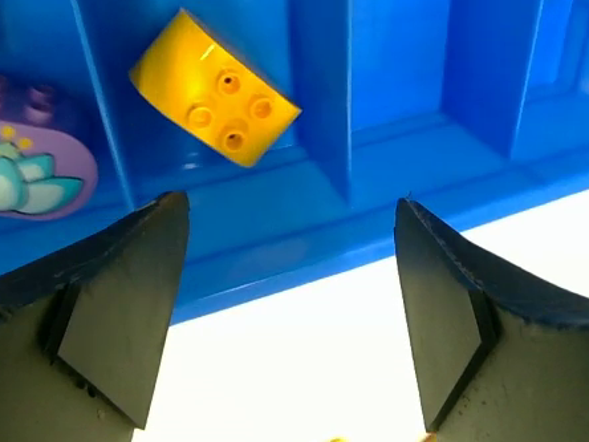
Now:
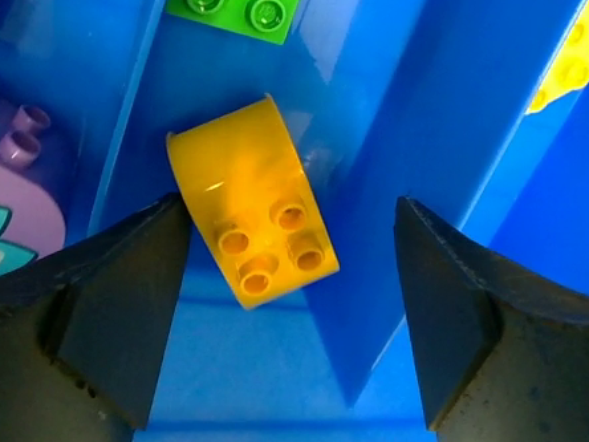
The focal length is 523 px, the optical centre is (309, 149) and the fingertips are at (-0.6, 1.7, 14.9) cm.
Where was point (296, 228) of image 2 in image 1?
[239, 90]
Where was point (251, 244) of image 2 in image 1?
[214, 115]
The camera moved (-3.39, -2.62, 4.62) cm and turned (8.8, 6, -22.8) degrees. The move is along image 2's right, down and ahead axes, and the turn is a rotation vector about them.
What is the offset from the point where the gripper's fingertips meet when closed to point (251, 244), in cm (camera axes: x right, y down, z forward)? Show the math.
Match in image 1: (214, 115)
Lens distortion: small
Without the rotation = (214, 115) rotated by (-8.8, -6, 22.8) degrees = (163, 148)
Disparity in y = 148 - 244 = -96 px
Pixels from centre = 148 - 149 = -1 px
Depth = (focal length · move down - pixels from centre · move ahead) / disparity = (523 · (-2.62) - (-1) · 4.62) / (-96) = (-1370.26 - (-4.62)) / (-96) = -1365.64 / (-96) = 14.2 cm
Right of the camera = (x - centre x) · depth / focal length = (251 - 309) · 14.2 / 523 = -1.6 cm
Down from the camera = (y - centre y) · depth / focal length = (244 - 149) · 14.2 / 523 = 2.6 cm
Offset = (right, down, depth) - fingertips = (-1.6, 2.6, 14.2) - (-0.6, 1.7, 14.9) = (-1.0, 0.9, -0.7) cm
Would closing now pinch that exact spot? yes
